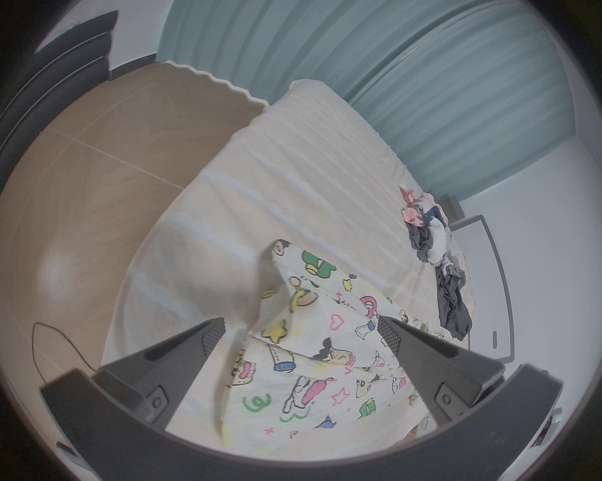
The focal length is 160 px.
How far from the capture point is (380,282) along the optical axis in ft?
0.982

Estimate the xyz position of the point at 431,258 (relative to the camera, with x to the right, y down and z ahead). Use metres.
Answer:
(0.490, 0.067, 0.507)

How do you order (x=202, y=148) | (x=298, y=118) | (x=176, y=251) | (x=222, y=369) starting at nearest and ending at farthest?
(x=222, y=369)
(x=176, y=251)
(x=298, y=118)
(x=202, y=148)

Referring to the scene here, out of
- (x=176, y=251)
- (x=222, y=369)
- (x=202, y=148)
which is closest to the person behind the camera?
(x=222, y=369)

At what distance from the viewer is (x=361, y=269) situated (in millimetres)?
281

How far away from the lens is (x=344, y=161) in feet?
1.316

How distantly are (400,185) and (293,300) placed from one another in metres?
0.768

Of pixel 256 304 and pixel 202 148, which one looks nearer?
pixel 256 304

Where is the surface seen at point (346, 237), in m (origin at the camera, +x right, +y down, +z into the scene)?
(0.082, -0.006, 0.286)

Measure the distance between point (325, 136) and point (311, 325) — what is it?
1.501ft

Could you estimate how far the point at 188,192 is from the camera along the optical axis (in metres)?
0.176

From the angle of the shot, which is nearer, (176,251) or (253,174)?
(176,251)

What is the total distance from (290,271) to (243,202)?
0.105 m

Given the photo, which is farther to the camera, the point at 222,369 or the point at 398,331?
the point at 222,369

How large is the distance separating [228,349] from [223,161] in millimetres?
239

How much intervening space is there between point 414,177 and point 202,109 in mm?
1892

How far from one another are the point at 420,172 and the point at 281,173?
5.693 feet

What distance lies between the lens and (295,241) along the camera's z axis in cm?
22.1

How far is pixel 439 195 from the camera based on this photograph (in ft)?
5.040

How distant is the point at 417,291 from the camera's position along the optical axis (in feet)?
1.302

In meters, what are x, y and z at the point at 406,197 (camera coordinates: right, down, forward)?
(0.463, -0.190, 0.622)

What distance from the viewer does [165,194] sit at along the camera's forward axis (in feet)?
1.639

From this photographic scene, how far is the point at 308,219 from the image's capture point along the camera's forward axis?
250mm
